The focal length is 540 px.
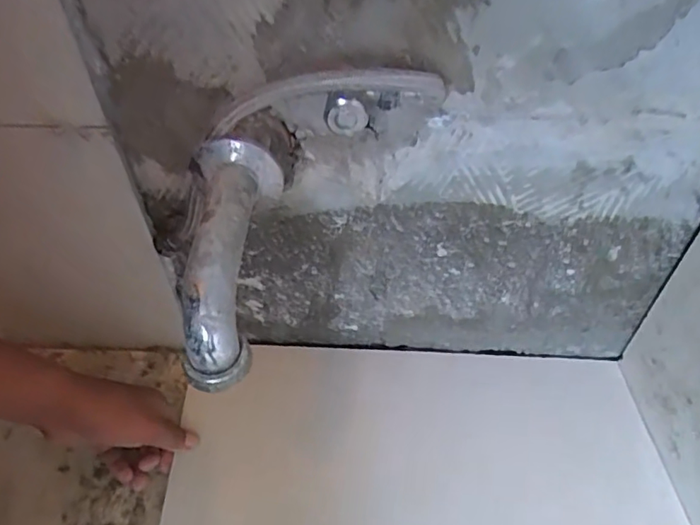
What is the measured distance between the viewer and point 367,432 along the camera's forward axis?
53.4cm

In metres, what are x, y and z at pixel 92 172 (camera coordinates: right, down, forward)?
(-0.214, -0.074, 0.454)

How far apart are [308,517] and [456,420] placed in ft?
0.56

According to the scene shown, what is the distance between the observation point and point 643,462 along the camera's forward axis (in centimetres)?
50.8

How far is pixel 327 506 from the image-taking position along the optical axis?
50.0 centimetres

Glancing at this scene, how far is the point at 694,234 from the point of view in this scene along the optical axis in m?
0.48

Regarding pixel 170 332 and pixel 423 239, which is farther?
pixel 170 332

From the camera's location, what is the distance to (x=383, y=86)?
35.1 centimetres

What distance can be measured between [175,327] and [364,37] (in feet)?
1.23

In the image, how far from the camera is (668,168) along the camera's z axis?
1.426 ft

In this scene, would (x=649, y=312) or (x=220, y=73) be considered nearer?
(x=220, y=73)

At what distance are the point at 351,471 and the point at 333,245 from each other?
220mm

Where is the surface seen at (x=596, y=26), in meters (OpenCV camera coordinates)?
(0.163, -0.156, 0.362)

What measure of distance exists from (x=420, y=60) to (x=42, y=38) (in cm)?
26.4

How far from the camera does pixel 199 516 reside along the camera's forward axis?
496 millimetres

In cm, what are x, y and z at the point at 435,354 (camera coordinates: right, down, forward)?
(9.9, 10.5, 61.4)

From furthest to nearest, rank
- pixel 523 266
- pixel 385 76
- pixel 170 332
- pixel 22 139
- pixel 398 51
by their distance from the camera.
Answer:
pixel 170 332
pixel 523 266
pixel 22 139
pixel 398 51
pixel 385 76

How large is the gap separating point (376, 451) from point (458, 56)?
1.188 ft

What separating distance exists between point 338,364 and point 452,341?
135mm

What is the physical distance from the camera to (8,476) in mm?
530

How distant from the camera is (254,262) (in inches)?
21.40

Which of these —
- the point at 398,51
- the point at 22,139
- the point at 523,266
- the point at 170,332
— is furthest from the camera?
the point at 170,332

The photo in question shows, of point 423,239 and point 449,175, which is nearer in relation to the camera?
point 449,175
